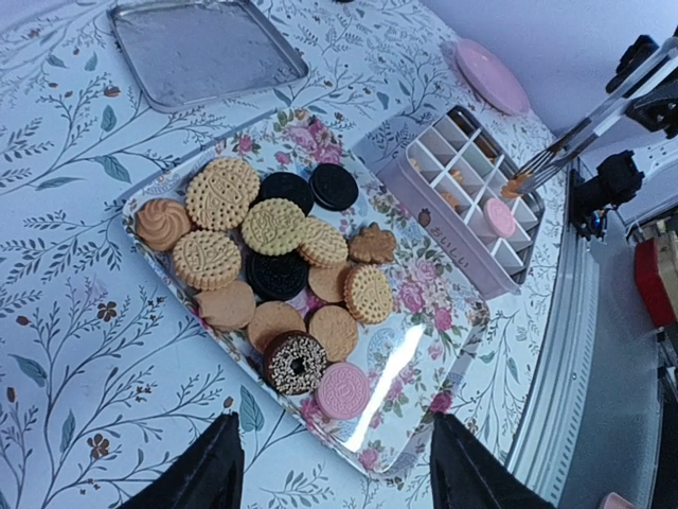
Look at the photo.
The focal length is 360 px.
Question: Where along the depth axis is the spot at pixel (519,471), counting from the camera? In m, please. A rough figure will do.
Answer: Maybe 0.31 meters.

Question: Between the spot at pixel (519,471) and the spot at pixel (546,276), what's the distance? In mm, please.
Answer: About 272 millimeters, straight-line.

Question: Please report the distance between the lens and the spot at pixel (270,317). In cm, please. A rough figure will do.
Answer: 25 centimeters.

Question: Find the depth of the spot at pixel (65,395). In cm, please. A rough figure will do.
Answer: Close to 17 centimeters.

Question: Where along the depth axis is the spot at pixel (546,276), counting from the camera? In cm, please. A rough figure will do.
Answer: Its depth is about 46 centimeters.

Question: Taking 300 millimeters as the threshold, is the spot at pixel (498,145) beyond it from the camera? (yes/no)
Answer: yes

